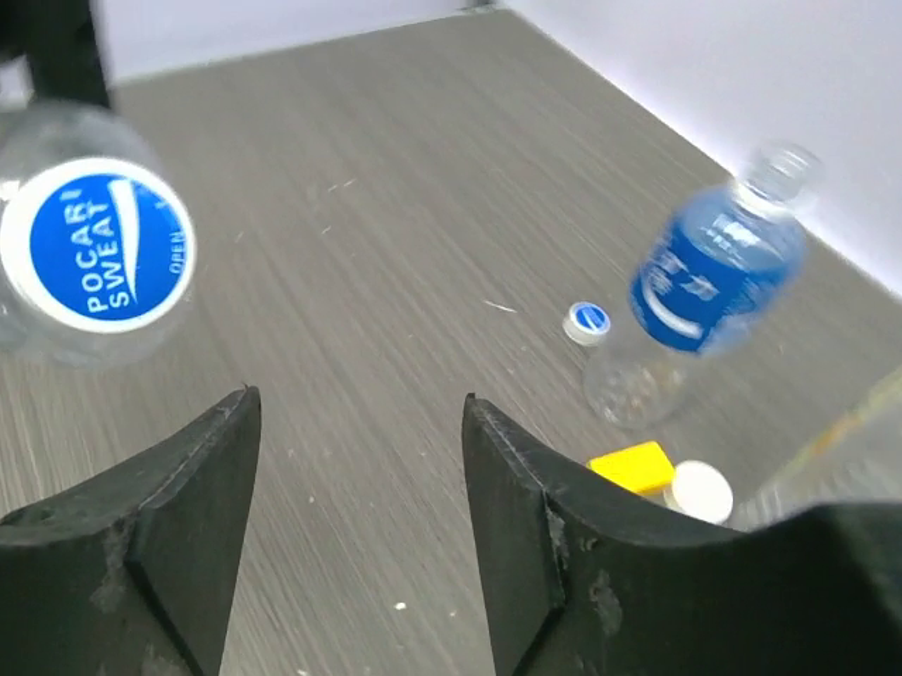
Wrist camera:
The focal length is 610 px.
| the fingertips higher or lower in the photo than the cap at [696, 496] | higher |
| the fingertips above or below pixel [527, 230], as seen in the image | below |
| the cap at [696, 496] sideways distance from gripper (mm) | right by 208 |
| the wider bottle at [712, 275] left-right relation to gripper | right |
